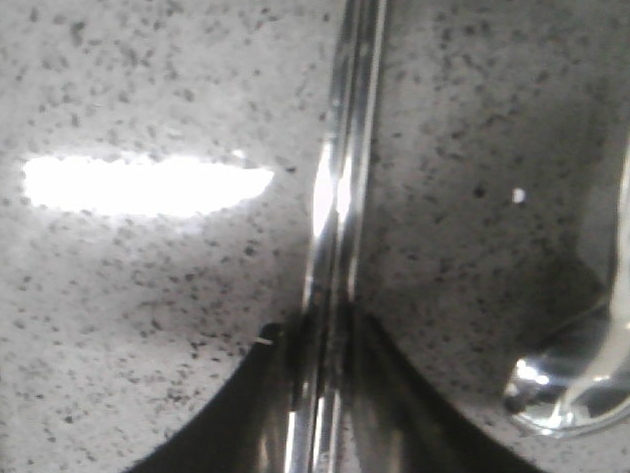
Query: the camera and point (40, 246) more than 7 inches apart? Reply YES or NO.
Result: NO.
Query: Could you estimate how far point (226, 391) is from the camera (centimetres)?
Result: Close to 8.4 centimetres.
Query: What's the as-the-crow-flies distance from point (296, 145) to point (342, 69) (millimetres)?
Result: roughly 19 millimetres
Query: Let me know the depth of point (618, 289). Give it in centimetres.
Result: About 12.1 centimetres from the camera.
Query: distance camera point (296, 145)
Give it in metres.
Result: About 0.112 metres.
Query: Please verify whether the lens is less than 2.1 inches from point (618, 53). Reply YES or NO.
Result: NO.
